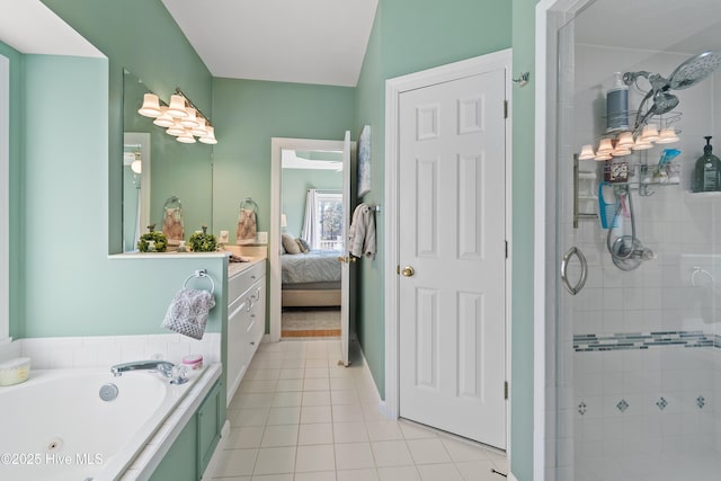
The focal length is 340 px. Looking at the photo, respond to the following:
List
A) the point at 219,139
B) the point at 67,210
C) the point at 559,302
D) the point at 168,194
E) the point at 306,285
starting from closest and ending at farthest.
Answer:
the point at 559,302 < the point at 67,210 < the point at 168,194 < the point at 219,139 < the point at 306,285

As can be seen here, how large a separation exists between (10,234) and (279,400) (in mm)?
1800

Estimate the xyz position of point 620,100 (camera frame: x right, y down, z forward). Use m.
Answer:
(1.08, -0.58, 1.41)

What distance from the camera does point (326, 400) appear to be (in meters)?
2.44

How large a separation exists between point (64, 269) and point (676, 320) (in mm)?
2960

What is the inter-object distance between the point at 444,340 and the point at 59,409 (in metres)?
1.92

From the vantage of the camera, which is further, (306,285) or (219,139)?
(306,285)

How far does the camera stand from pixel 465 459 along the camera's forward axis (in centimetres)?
181

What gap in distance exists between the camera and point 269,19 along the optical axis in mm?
2641

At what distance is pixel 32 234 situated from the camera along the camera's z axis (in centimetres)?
171

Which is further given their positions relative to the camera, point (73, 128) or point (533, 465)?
point (73, 128)

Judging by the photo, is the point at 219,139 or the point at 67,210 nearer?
the point at 67,210

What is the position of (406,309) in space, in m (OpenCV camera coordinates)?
(0.29, 0.44, 2.17)

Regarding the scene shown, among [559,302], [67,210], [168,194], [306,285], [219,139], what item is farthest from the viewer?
[306,285]

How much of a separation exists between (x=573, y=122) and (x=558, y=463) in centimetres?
127

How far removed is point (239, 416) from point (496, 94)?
2504mm

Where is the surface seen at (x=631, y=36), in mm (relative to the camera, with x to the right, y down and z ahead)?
(1109, -835, 1389)

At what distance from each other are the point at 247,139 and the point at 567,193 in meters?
3.29

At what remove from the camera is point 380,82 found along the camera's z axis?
2.29 m

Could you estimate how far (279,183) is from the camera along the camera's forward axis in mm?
3723

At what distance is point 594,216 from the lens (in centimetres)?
137

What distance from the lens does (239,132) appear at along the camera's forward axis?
3.69 m

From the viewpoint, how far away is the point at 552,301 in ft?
4.17
